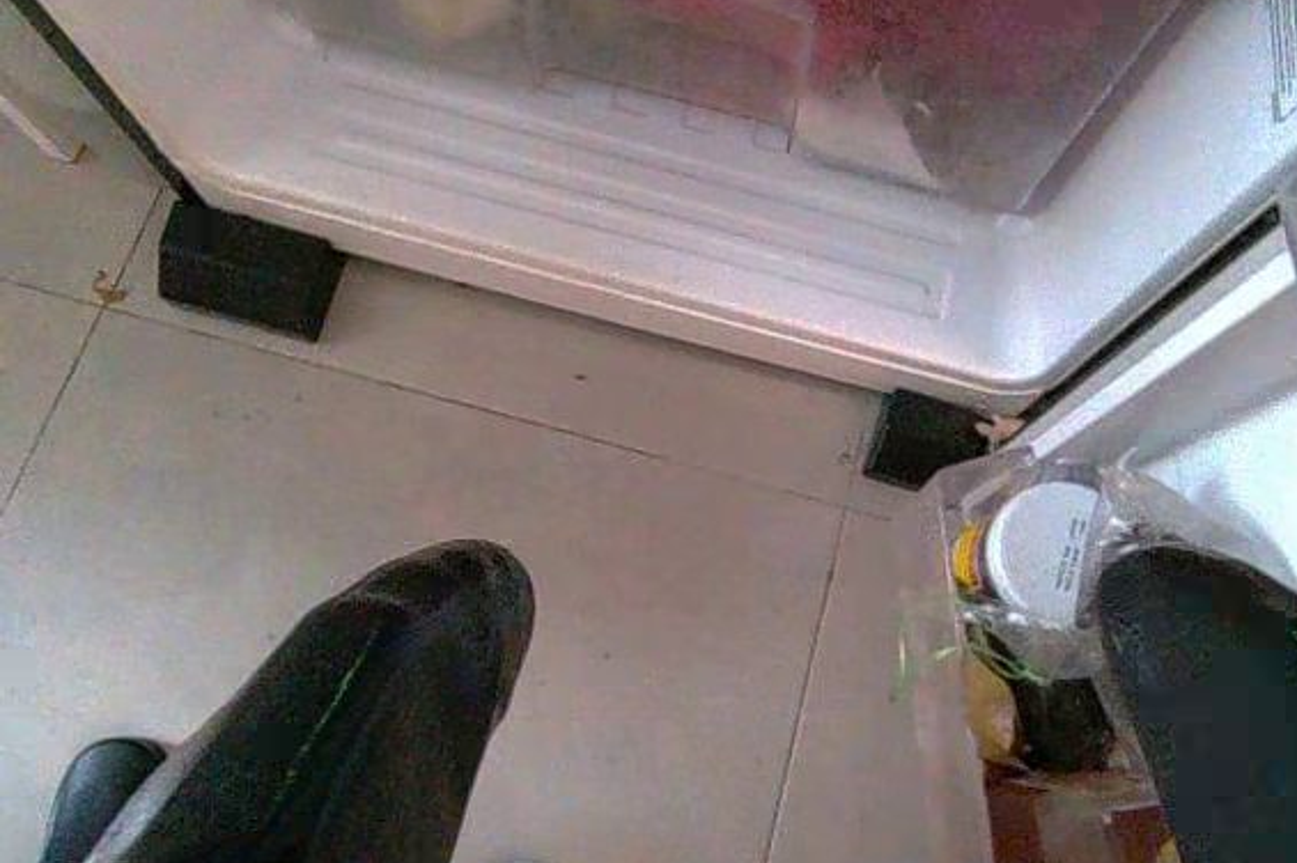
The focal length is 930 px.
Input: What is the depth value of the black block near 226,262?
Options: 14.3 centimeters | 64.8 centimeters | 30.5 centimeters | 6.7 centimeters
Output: 64.8 centimeters
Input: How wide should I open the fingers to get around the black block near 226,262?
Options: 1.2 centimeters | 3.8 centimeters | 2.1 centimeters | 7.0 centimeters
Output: 7.0 centimeters
